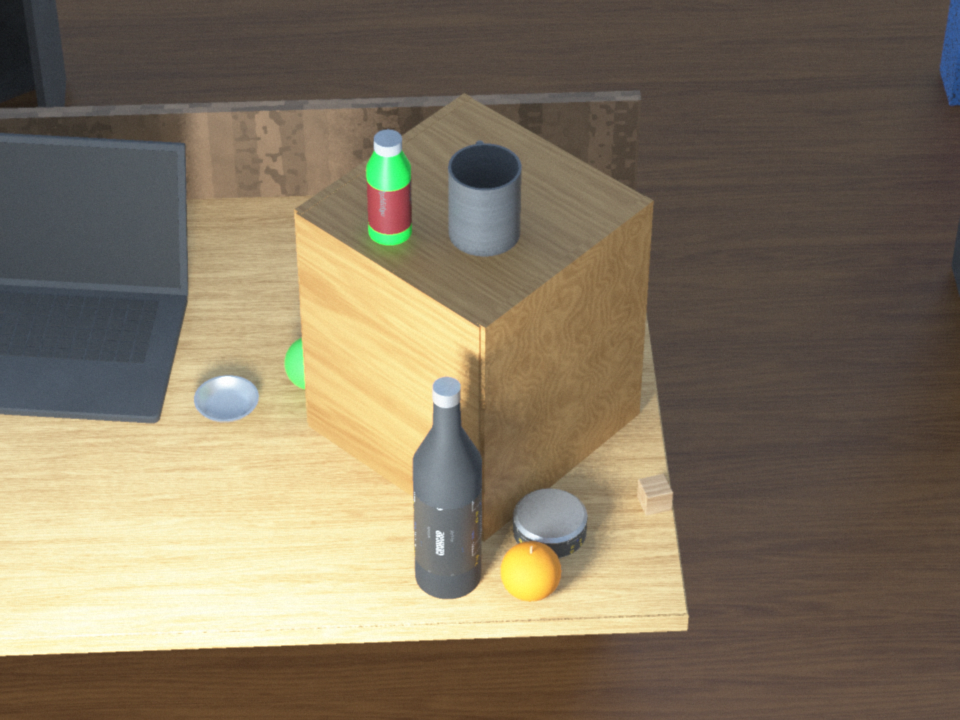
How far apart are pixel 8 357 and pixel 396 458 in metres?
0.525

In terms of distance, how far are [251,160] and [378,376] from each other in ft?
1.794

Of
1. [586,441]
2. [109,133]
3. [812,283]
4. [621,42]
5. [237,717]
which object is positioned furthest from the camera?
[621,42]

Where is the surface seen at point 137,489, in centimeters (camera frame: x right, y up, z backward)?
(-40.3, -15.2, -306.7)

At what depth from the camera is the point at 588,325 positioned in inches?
116.08

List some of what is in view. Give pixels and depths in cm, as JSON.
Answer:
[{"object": "bowl", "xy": [226, 398], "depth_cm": 317.0}, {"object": "mug", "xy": [484, 199], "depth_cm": 279.9}]

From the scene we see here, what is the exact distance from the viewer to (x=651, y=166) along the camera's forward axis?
478.8cm

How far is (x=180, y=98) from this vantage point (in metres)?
4.927

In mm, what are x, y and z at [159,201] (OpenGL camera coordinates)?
(-398, 197, -3238)

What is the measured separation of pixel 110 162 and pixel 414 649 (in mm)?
1072

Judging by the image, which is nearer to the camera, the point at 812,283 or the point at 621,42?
the point at 812,283

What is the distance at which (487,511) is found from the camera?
9.774ft

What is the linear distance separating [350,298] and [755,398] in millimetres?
1562

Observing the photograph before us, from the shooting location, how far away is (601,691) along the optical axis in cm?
390.8

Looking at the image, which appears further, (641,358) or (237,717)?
(237,717)

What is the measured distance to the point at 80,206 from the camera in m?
3.249

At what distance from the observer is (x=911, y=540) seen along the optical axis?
412.8cm

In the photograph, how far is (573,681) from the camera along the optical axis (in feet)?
12.867
